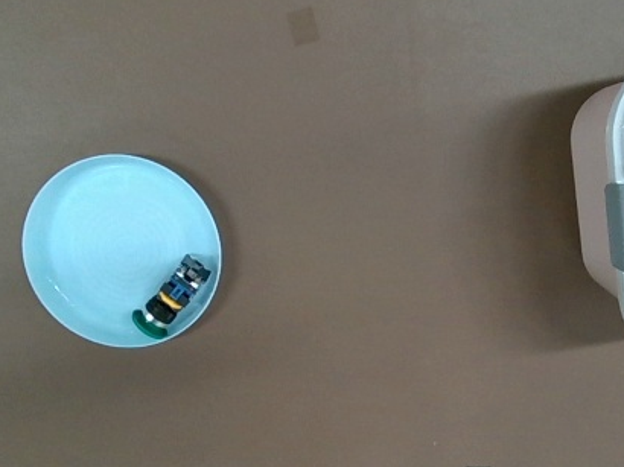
Q: check: width of the blue plate < 40 centimeters?
A: Yes.
Q: How far back from the lens is the blue plate? (in cm) No need to be exact.
A: 56 centimeters.
